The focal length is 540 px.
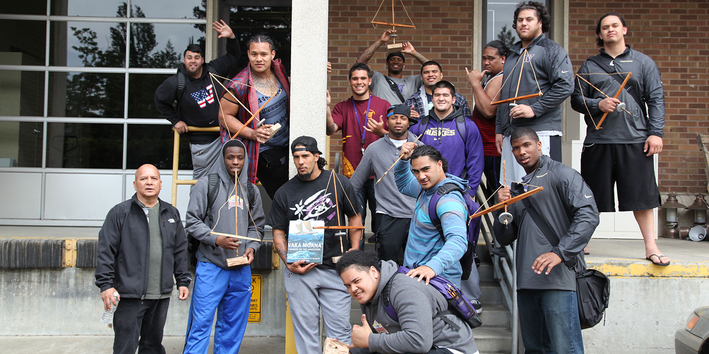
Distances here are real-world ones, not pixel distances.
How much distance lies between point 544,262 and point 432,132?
1.72 meters

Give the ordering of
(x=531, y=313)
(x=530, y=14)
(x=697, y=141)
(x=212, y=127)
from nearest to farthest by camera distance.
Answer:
(x=531, y=313) < (x=530, y=14) < (x=212, y=127) < (x=697, y=141)

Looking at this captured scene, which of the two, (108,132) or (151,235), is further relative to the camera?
(108,132)

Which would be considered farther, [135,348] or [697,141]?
[697,141]

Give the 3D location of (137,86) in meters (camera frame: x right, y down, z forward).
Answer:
(-3.01, -1.26, 7.48)

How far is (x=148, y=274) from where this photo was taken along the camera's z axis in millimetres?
3959

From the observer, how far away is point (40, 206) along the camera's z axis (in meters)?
7.18

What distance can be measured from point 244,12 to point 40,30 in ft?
9.09

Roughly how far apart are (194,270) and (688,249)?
5224 millimetres

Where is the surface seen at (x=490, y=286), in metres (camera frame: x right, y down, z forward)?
(1.30, 1.04, 5.15)

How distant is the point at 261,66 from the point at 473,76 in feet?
6.36

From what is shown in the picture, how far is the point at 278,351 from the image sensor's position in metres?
4.93

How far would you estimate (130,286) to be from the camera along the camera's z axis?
3881 mm

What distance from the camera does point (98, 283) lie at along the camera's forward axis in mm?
3814

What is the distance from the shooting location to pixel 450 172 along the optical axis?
4.72 m

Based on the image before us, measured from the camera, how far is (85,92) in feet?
24.4

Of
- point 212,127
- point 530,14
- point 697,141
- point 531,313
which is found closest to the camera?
point 531,313

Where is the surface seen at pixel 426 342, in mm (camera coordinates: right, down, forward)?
(367, 840, 2727)

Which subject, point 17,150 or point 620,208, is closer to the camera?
point 620,208

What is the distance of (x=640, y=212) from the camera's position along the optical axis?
4.77 metres

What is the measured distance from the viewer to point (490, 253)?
529 cm

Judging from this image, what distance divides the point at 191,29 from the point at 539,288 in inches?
236

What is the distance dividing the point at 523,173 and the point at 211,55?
4.78 meters
